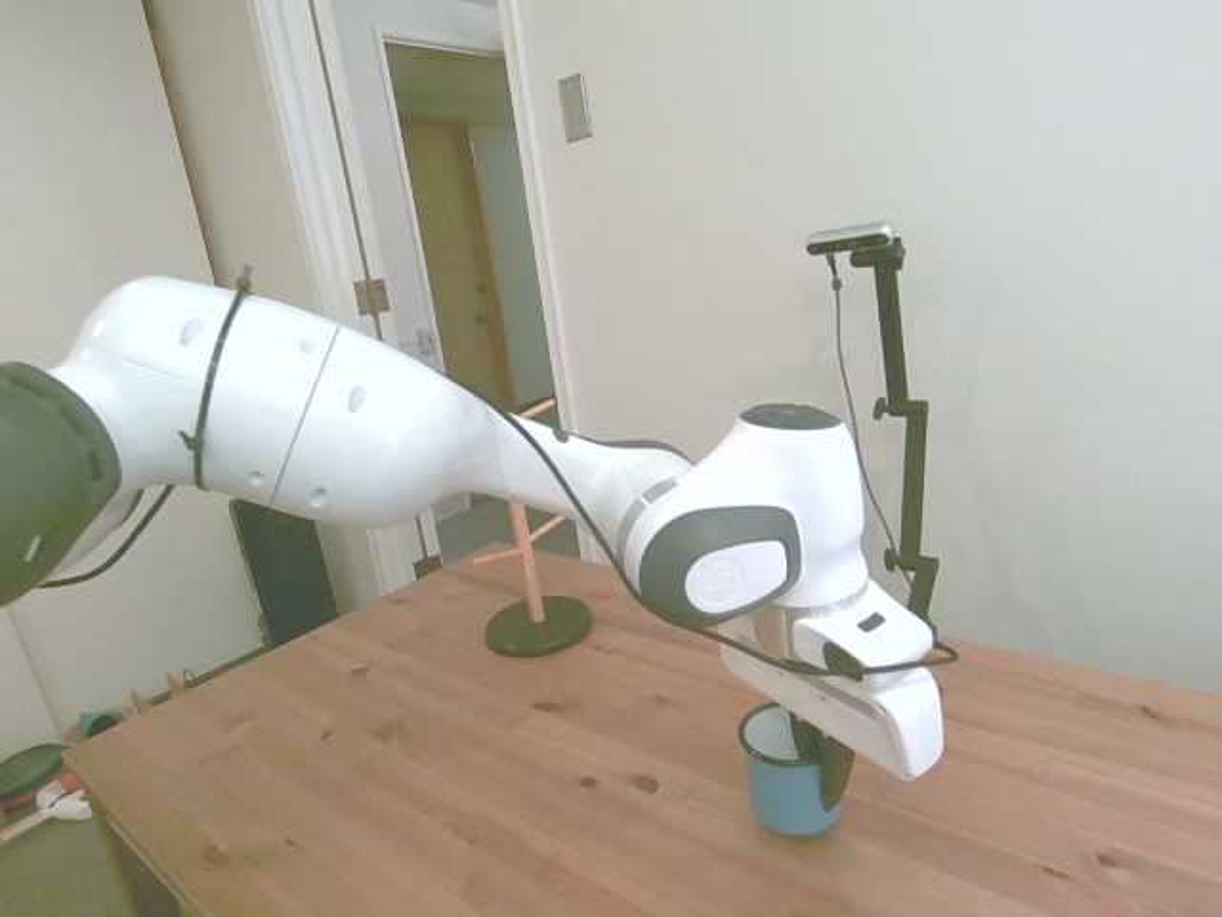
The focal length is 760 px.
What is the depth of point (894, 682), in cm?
50.2
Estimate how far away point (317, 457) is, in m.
0.382
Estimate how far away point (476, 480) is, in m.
0.523
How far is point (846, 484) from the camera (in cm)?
49.9
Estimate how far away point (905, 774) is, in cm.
51.2
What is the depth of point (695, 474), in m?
0.497
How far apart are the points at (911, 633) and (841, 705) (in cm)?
8.1
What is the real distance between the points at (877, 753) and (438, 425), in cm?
37.8
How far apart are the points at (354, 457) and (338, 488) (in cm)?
1.9
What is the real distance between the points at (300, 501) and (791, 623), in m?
0.330
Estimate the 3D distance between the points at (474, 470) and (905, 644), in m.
0.310
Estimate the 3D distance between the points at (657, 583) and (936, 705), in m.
0.210
